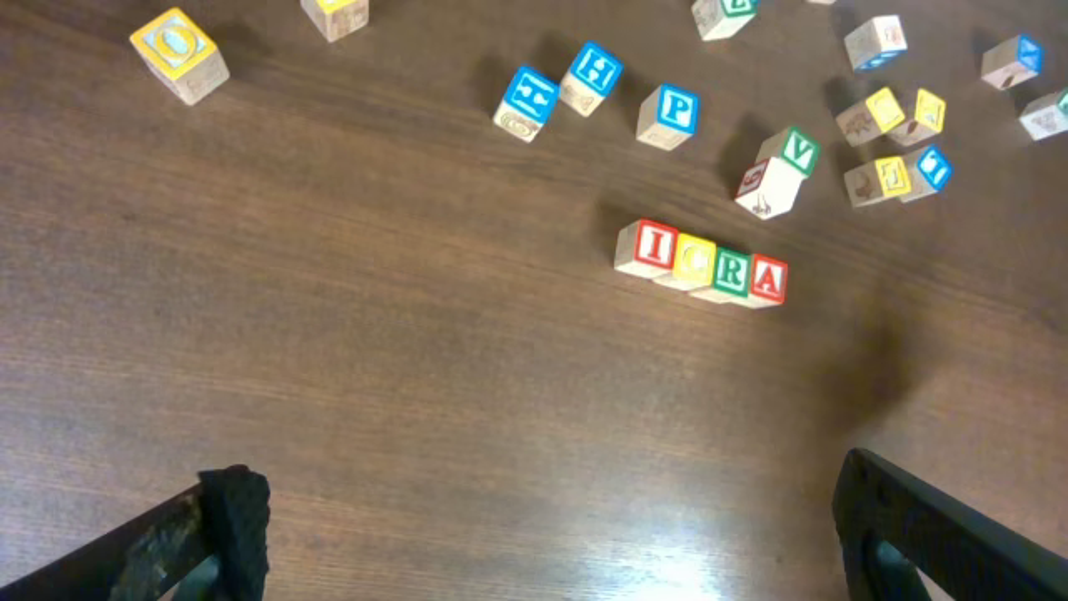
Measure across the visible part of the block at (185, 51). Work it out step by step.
Physical size: about 3.5 cm
Edge pixels: (155, 76), (206, 35)
Apparent size = sqrt((206 - 155)^2 + (76 - 35)^2) = 65 px
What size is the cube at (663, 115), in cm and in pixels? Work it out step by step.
Physical size: about 4.3 cm
Edge pixels: (640, 107), (697, 128)
Apparent size = sqrt((697 - 640)^2 + (128 - 107)^2) = 61 px
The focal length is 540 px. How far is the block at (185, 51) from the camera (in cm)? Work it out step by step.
Distance = focal length * physical size / apparent size = 540 * 3.5 / 65 = 29.1 cm
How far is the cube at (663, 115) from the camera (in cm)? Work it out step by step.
Distance = focal length * physical size / apparent size = 540 * 4.3 / 61 = 38.1 cm
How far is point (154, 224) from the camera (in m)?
0.299
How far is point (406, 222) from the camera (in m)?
0.342
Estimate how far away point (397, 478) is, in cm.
32.2
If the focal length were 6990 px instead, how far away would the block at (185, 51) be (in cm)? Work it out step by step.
Distance = focal length * physical size / apparent size = 6990 * 3.5 / 65 = 376.4 cm
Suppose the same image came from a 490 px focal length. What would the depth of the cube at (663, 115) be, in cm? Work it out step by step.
Distance = focal length * physical size / apparent size = 490 * 4.3 / 61 = 34.5 cm
